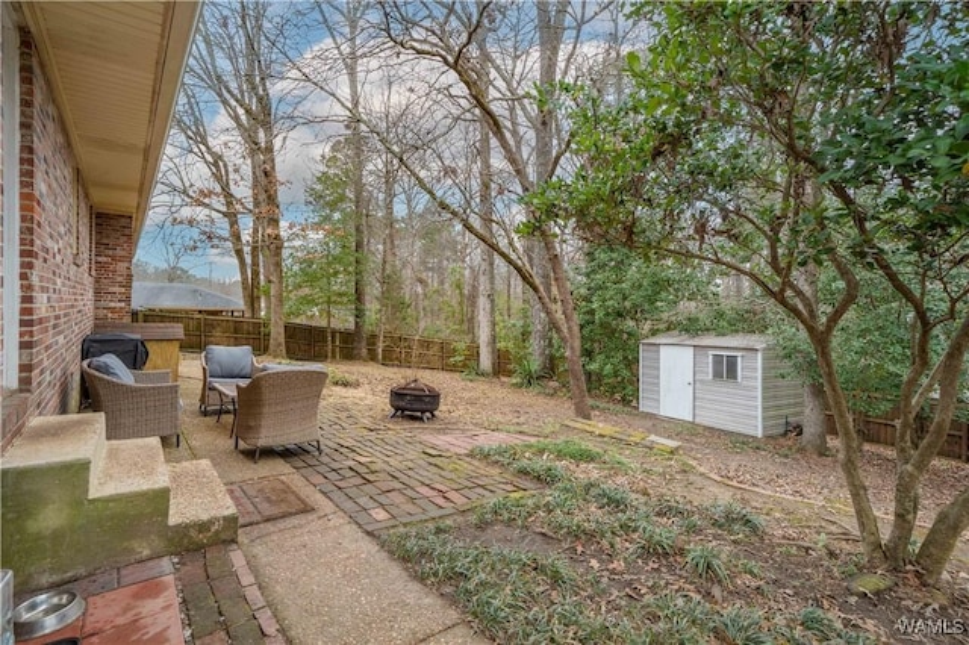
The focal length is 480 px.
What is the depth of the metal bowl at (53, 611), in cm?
187.9
